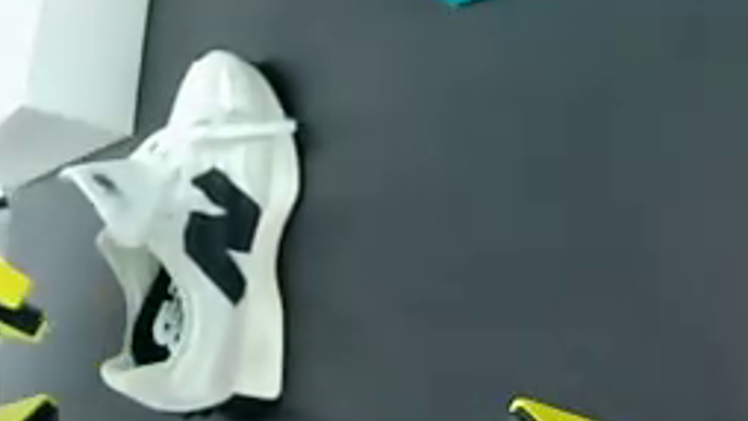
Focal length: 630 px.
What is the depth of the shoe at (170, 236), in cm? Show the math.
Physical size ≈ 14.5 cm
Opposite edges: (99, 249), (288, 217)
Apparent size = √((288 − 99)² + (249 − 217)²) = 192 px
Depth = focal length × physical size / apparent size = 630 × 14.5 / 192 = 47.6 cm
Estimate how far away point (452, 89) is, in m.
0.393
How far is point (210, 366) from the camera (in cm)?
42.4
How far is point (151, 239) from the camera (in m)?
0.415
